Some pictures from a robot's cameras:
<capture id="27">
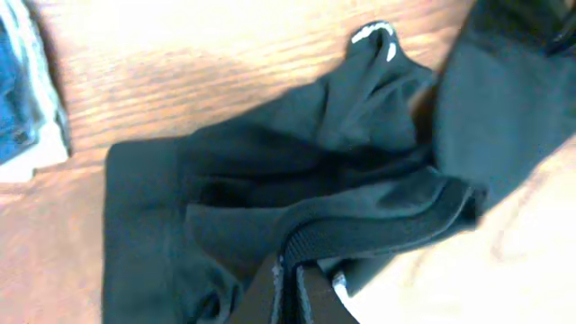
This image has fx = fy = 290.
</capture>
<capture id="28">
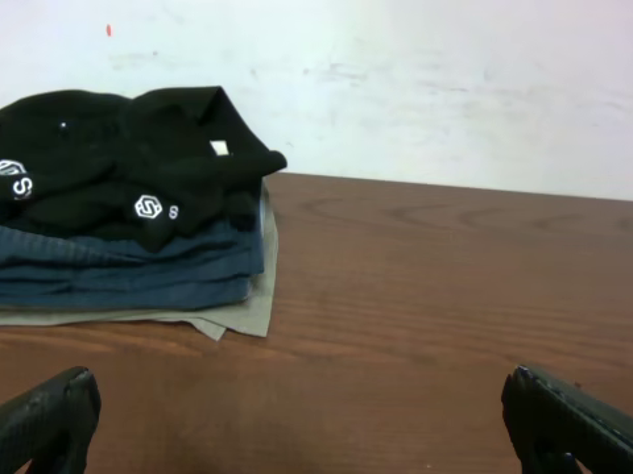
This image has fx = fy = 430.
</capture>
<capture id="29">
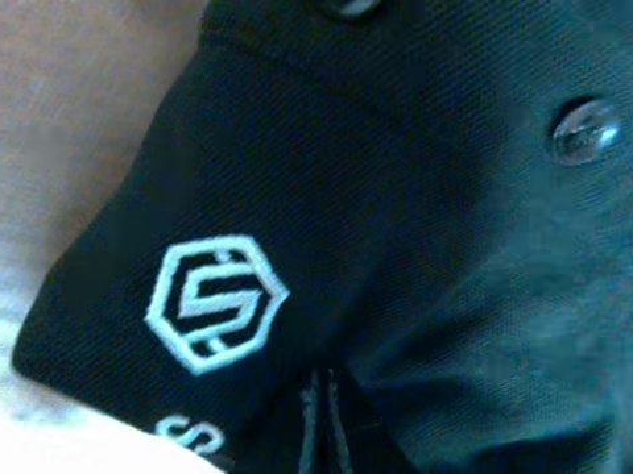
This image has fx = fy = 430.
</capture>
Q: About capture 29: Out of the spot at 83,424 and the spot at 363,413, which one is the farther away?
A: the spot at 83,424
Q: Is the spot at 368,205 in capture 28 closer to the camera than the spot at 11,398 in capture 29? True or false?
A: false
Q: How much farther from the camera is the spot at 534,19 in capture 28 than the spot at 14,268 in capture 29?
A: 43.6 cm
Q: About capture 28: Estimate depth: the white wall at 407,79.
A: ~55.7 cm
